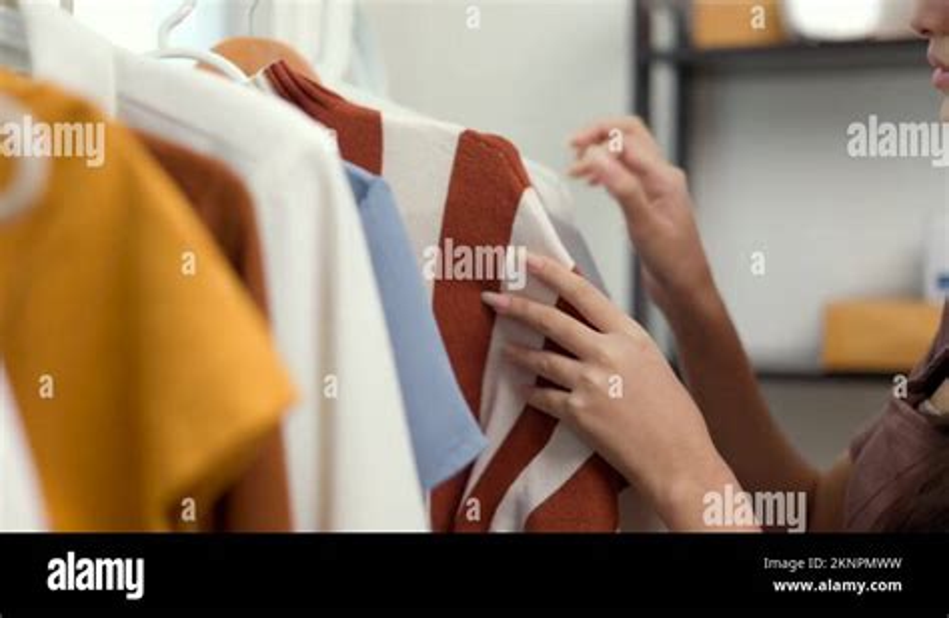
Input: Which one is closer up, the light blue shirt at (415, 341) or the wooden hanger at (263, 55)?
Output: light blue shirt
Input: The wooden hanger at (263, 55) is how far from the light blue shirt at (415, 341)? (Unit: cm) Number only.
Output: 34.6
